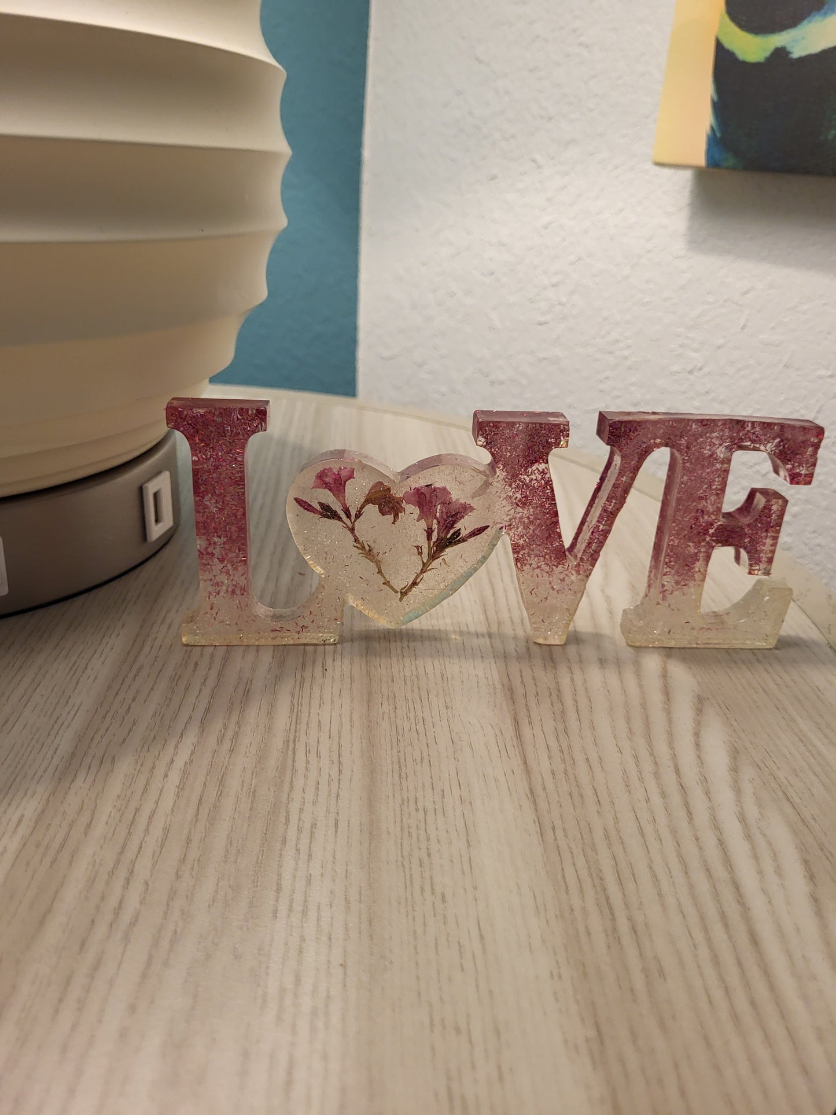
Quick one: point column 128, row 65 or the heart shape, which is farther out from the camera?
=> the heart shape
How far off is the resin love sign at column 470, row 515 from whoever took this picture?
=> approximately 389 mm
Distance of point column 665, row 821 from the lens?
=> approximately 335 mm
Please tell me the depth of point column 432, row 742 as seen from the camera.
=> approximately 358 mm
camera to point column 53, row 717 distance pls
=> approximately 357 mm
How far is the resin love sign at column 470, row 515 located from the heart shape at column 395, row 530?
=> approximately 24 mm
